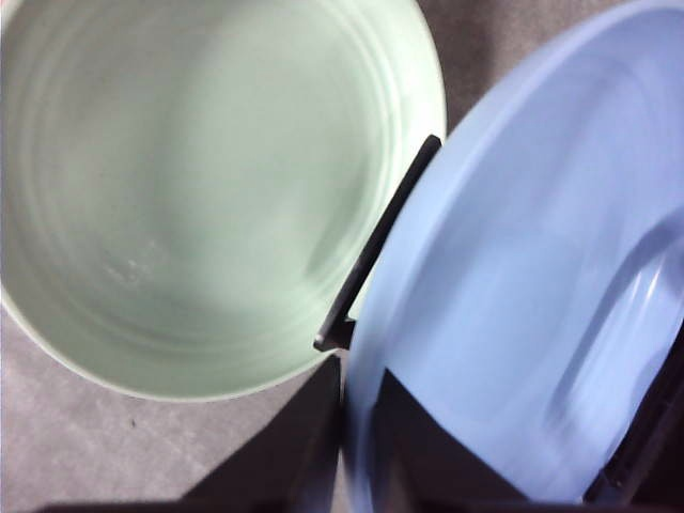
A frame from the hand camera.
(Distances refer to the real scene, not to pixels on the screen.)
measured distance pixel (226, 200) to pixel (137, 259) - 0.045m
depth of pixel (490, 321) - 0.155m
front-most of pixel (226, 200), pixel (86, 30) - pixel (86, 30)
pixel (578, 269)-pixel (603, 359) closer to camera - pixel (578, 269)
camera depth of pixel (137, 259) - 0.196m
